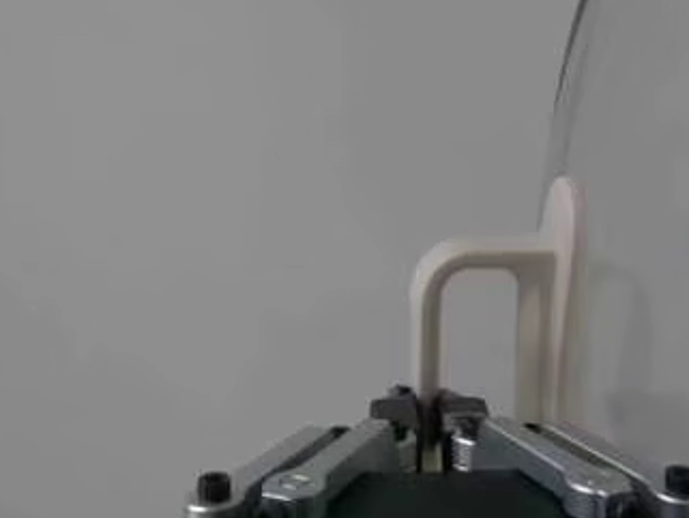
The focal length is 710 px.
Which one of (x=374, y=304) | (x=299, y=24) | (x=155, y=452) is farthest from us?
(x=155, y=452)

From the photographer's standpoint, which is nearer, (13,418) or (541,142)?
(541,142)

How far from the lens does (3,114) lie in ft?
1.946

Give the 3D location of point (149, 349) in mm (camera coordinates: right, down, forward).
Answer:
(-171, 79, 636)

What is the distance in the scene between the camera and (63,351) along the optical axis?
64.8cm

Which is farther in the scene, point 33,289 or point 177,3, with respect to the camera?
point 33,289

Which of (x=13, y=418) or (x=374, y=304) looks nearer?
(x=374, y=304)

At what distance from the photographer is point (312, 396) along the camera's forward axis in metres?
0.627

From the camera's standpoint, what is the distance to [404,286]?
58.9 centimetres

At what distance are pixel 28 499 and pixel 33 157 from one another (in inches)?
13.13

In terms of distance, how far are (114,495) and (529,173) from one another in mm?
485

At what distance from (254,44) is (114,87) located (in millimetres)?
121

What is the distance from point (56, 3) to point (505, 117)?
363 millimetres

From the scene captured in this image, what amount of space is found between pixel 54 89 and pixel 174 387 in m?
0.273

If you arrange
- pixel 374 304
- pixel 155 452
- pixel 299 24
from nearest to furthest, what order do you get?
pixel 299 24 → pixel 374 304 → pixel 155 452

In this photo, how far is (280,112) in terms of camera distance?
22.04 inches

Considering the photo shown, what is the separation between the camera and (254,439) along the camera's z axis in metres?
0.648

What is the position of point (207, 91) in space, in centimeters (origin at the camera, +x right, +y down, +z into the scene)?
(-10.8, -13.3, 56.4)

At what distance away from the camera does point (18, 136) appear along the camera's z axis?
59.6 centimetres

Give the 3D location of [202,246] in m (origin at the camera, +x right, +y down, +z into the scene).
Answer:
(-0.118, -0.011, 0.601)

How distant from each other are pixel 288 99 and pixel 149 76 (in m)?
0.114

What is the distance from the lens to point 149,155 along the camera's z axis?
23.05 inches

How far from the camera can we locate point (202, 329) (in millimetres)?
624
